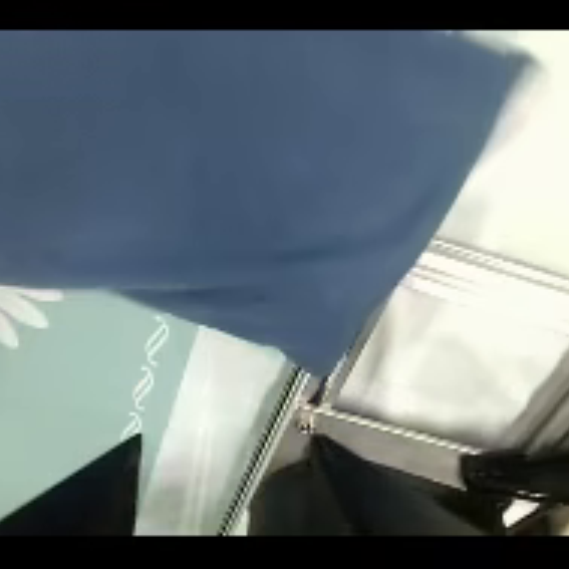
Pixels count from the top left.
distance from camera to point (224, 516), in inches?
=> approx. 18.1 in
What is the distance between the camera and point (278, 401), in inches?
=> approx. 16.1 in
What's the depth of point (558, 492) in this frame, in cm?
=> approx. 42.2 cm
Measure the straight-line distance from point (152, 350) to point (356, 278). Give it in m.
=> approx. 0.122 m
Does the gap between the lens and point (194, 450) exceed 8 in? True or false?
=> true
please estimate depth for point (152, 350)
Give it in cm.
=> approx. 38.5 cm
